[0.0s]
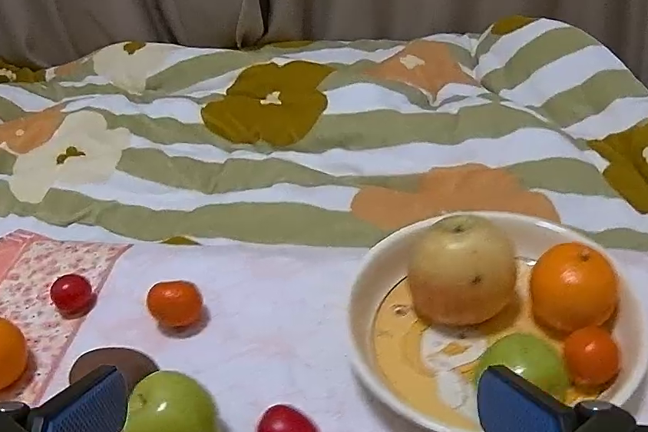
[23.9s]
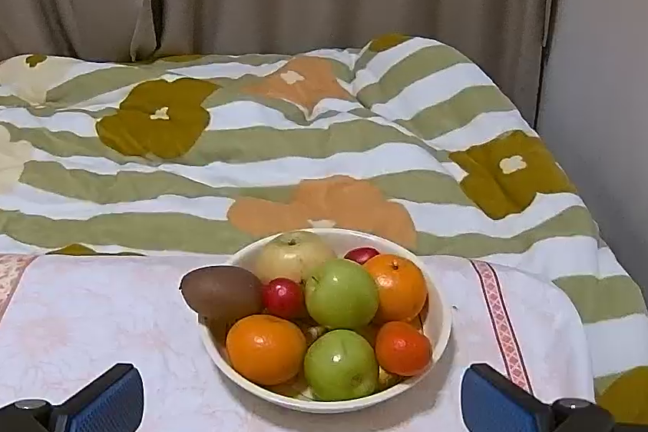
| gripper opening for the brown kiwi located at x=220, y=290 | 2.2 inches |
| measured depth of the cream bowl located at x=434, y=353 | 16.1 inches |
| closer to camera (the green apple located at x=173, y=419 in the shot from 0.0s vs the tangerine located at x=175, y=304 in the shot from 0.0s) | The green apple |
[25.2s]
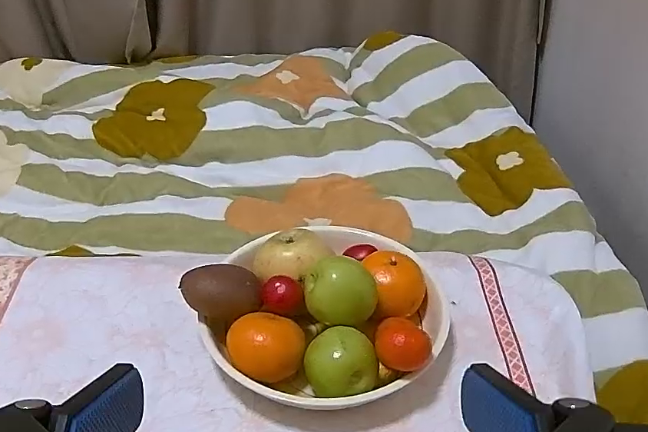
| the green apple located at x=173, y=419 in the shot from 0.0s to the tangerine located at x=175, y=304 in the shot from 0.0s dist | 4.5 inches |
